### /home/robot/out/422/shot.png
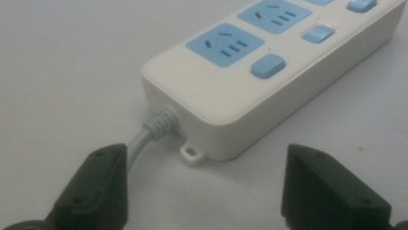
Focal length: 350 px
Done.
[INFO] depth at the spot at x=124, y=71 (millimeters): 246
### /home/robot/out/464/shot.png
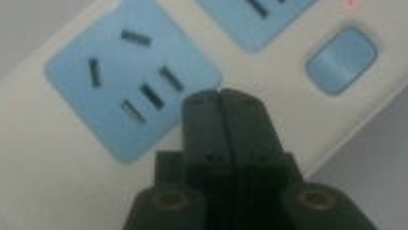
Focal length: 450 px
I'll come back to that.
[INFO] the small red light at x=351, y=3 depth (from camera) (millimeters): 117
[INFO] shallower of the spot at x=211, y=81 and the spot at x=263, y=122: spot at x=263, y=122
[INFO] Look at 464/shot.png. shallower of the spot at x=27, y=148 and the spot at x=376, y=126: spot at x=27, y=148
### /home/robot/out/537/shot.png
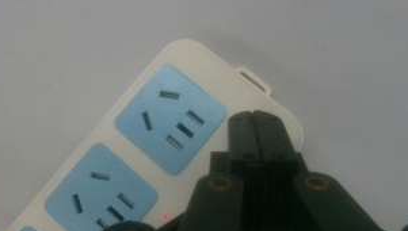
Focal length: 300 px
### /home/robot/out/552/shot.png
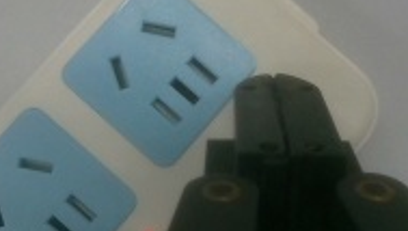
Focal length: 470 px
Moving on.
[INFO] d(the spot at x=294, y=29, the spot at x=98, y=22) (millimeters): 47
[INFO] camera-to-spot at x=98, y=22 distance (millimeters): 112
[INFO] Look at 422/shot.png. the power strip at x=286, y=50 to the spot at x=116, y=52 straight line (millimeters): 127
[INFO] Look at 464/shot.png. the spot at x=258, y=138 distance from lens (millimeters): 82
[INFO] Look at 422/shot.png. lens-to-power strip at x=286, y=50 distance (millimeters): 201
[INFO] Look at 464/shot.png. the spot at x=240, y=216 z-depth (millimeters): 80
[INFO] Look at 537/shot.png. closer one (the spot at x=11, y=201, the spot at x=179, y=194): spot at x=179, y=194
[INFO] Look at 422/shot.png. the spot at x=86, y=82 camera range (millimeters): 240
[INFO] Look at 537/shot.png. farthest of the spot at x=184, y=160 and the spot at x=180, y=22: spot at x=180, y=22
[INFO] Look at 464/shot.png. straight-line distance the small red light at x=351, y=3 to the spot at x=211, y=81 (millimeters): 42
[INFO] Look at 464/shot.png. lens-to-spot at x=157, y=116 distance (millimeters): 112
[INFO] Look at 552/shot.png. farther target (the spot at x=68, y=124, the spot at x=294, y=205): spot at x=68, y=124
